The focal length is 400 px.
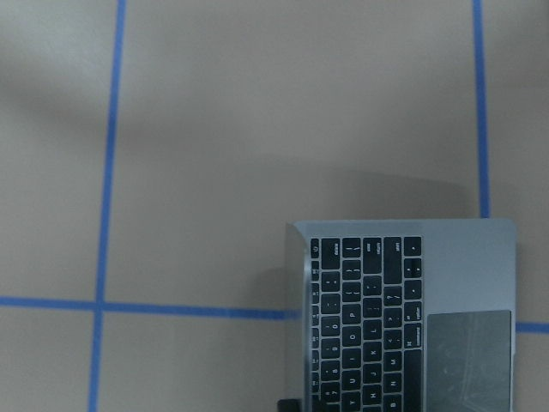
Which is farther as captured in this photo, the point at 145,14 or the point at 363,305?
the point at 145,14

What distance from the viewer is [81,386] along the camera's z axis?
15.93 inches

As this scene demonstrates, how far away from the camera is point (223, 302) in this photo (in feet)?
1.335

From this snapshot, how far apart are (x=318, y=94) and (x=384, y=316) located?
0.782 ft

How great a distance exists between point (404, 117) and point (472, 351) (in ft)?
0.771

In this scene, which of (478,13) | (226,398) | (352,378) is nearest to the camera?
(352,378)

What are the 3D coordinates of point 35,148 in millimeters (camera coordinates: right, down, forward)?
(-261, -65, 434)

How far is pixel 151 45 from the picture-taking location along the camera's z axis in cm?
43.9

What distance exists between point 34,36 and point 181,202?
263 millimetres

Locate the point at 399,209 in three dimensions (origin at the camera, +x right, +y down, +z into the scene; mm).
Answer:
(128, 1, 410)

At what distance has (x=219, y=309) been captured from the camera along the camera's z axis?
0.406m

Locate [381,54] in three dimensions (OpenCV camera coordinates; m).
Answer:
(0.116, -0.166, 0.431)

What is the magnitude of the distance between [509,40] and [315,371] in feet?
1.292

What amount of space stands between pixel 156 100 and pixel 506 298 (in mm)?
388

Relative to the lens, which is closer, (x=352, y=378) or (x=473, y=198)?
(x=352, y=378)

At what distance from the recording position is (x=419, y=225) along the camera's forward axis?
325 millimetres

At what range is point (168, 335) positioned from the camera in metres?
0.407

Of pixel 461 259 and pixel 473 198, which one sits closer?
pixel 461 259

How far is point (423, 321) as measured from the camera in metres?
0.324

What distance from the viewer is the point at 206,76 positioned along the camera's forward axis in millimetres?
431

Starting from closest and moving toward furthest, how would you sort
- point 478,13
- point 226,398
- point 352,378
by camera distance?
point 352,378, point 226,398, point 478,13

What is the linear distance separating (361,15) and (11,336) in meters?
0.507

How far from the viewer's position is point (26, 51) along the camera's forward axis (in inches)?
17.78
